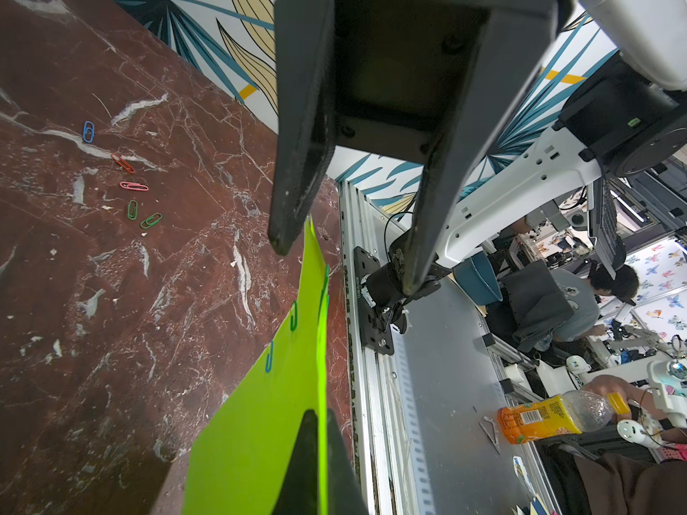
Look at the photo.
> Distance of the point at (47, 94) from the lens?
0.279m from the camera.
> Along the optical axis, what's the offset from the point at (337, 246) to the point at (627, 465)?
0.269m.
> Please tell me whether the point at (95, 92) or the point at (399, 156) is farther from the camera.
The point at (95, 92) is the more distant one.
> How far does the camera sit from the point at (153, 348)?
Estimated at 0.241m.
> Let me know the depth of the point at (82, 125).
About 0.291m from the camera.
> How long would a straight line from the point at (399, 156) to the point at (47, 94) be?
Around 0.386m.
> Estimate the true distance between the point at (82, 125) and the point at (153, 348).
The distance is about 0.247m.
